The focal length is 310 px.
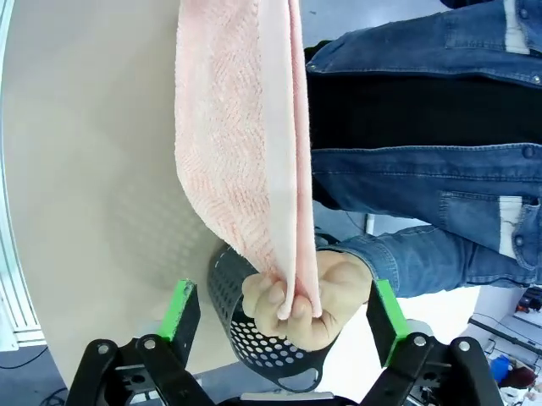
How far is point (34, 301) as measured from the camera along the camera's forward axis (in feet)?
1.424

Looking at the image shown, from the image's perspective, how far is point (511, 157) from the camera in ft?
0.987

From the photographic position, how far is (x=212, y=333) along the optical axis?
63.9 centimetres

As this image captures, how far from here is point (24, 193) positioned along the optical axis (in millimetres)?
403

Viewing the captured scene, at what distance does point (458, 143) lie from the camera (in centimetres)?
36.0

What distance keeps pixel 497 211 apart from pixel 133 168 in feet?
1.896

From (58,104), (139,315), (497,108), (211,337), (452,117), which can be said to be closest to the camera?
(497,108)

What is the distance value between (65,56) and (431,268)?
26.35 inches

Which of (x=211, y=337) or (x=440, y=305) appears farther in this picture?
(x=440, y=305)

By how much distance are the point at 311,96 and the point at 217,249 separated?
1.211 ft

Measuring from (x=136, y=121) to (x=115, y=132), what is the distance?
1.65 inches

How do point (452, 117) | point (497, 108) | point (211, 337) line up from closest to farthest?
point (497, 108) → point (452, 117) → point (211, 337)

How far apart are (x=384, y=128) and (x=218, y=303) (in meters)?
0.400

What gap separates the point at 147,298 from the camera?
0.552 meters

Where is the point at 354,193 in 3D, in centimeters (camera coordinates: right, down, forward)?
(15.3, -2.9, 55.2)

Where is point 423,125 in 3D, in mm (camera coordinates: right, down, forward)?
(221, -122, 399)

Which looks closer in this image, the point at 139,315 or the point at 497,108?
the point at 497,108

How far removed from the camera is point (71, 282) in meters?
0.470

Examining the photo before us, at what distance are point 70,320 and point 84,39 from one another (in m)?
0.523

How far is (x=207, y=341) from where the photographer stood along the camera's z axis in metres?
0.636

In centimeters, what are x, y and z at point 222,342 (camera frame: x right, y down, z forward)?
(-11.4, 30.9, 65.7)

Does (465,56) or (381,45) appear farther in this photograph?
(381,45)

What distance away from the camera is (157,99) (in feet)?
1.607
